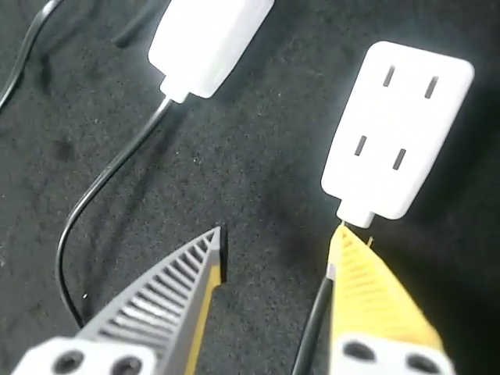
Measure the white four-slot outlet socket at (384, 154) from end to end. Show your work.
Real size ≈ 5.6 cm
Edge pixels: (357, 225), (425, 51)
Size in pixels = √((425 - 357)² + (225 - 51)²) = 187 px
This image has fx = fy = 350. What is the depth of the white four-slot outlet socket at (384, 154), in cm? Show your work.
Distance = focal length × real size / size in pixels = 350 × 5.6 / 187 = 10.5 cm
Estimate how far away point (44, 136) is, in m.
0.185
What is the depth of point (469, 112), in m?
0.117
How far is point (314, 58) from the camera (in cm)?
13.5
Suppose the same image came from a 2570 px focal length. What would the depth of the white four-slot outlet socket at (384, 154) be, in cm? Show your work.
Distance = focal length × real size / size in pixels = 2570 × 5.6 / 187 = 77.0 cm
